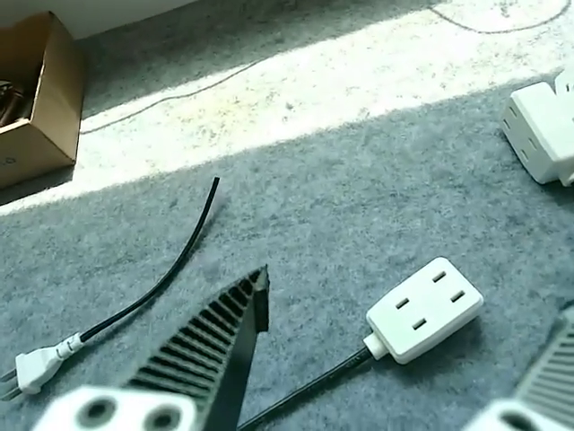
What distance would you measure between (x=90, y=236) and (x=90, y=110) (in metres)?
0.135

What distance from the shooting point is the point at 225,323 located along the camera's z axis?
103 mm

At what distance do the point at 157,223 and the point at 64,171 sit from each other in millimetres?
112

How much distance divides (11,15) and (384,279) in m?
0.447

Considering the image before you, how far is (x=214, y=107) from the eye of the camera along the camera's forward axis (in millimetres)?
325

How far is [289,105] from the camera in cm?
30.7

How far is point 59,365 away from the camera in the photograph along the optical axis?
240 mm

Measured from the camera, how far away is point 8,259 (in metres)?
0.299

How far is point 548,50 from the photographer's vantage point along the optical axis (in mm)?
274

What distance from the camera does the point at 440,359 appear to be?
19.9cm

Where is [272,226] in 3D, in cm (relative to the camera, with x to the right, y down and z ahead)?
(-1.0, 0.7, 25.8)

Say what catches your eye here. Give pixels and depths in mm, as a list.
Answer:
- white outlet socket (423, 310): 193 mm

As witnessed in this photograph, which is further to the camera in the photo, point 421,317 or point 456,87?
point 456,87

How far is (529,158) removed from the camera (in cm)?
22.8

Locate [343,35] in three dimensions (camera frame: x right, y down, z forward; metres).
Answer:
(0.045, -0.147, 0.330)

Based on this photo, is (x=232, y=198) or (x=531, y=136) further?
(x=232, y=198)

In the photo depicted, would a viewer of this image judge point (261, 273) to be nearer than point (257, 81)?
Yes

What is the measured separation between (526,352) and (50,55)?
1.388ft
